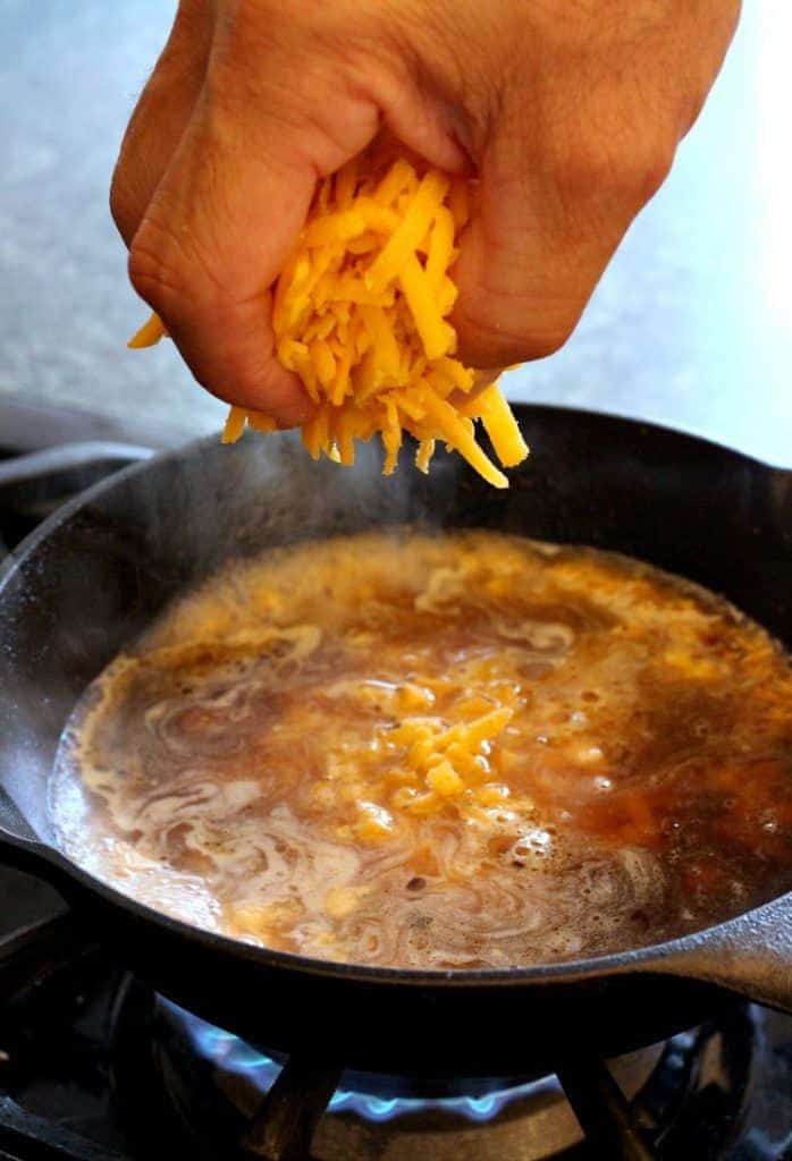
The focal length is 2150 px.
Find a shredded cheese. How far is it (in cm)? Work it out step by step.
Location: (380, 323)
Edges: (345, 166), (422, 469)
Span in pixels = sqrt((422 - 345)^2 + (469 - 166)^2) = 313 px
Actual span: about 7.5 cm
Depth = focal length * actual span / span in pixels = 2150 * 7.5 / 313 = 51.5 cm
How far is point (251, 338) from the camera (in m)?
0.500
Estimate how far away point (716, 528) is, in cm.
73.9
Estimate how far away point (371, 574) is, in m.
0.769
